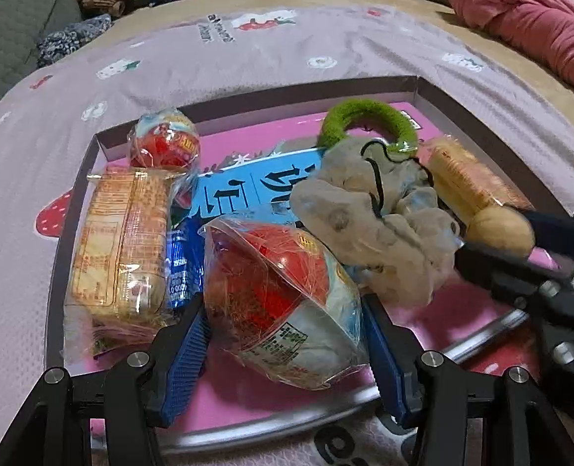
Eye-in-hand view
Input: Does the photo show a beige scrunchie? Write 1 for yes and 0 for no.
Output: 1
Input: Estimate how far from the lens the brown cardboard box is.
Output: I can't tell, because I don't see any brown cardboard box.
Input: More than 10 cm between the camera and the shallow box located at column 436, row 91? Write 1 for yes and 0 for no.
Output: 1
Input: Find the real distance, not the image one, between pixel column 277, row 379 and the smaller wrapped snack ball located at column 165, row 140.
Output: About 14.3 cm.
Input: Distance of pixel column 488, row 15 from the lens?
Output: About 49.6 cm.
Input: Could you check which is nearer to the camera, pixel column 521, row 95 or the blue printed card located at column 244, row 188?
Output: The blue printed card located at column 244, row 188.
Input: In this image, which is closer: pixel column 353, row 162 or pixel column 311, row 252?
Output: Pixel column 311, row 252.
